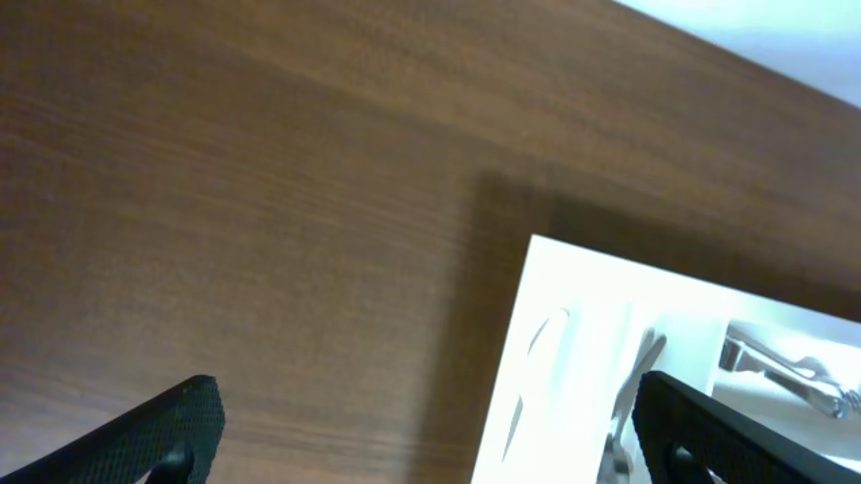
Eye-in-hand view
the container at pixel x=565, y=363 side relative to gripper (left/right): right
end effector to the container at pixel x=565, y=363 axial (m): 0.209
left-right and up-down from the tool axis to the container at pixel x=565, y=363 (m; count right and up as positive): [0.110, -0.176]
